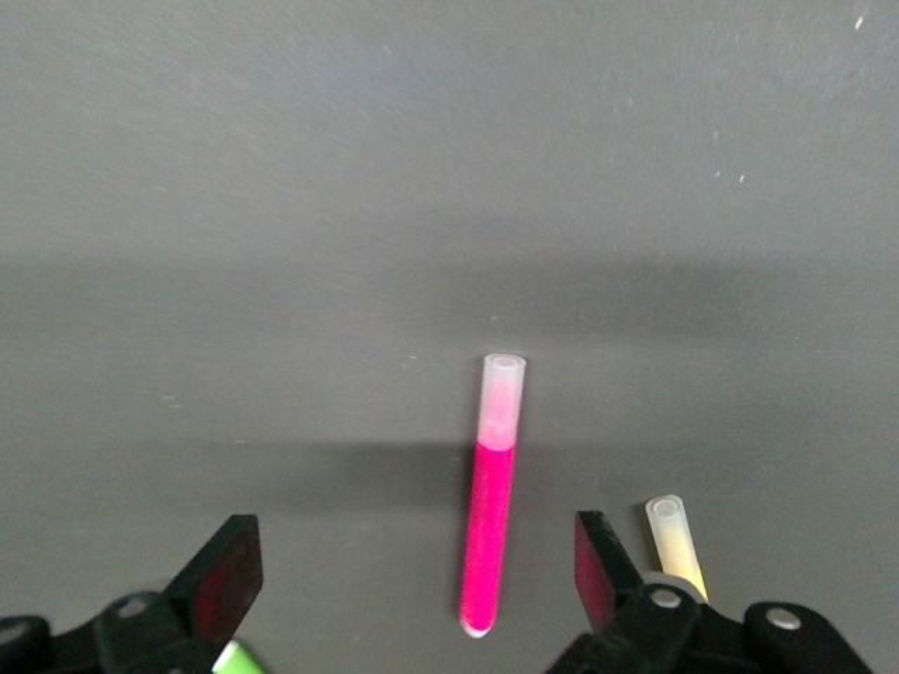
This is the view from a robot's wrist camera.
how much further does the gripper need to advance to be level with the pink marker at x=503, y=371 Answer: The pink marker at x=503, y=371 is 53 millimetres ahead.
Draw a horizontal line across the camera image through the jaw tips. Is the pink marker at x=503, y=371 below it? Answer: No.
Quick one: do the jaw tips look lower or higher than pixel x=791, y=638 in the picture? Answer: The jaw tips are higher in the picture.
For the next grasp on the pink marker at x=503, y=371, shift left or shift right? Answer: Looks like right.
